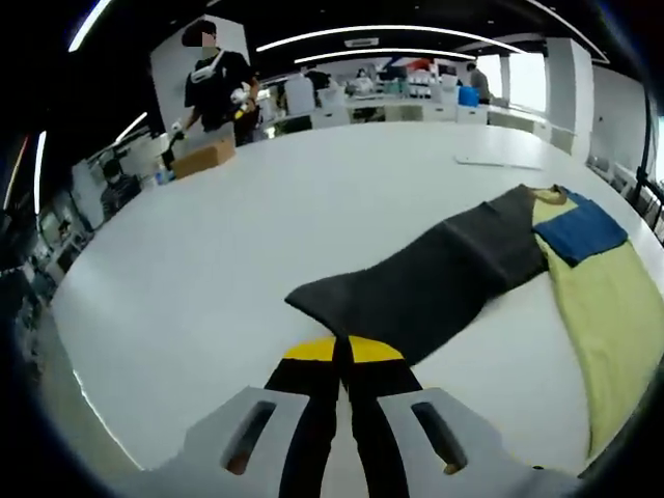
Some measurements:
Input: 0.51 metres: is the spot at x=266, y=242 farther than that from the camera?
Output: no
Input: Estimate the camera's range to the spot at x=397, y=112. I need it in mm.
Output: 3753
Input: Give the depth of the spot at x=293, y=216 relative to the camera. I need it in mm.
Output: 331
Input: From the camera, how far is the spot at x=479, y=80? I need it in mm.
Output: 2813
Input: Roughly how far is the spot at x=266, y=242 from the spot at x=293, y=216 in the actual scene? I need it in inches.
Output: 2.5
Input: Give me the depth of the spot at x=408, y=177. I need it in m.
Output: 0.380
